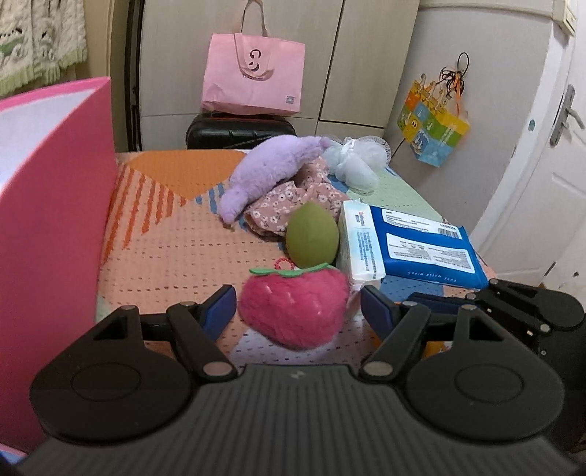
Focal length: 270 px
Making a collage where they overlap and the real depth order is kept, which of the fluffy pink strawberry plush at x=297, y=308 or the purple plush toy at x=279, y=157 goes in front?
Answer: The fluffy pink strawberry plush
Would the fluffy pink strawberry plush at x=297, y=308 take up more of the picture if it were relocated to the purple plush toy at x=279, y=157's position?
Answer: No
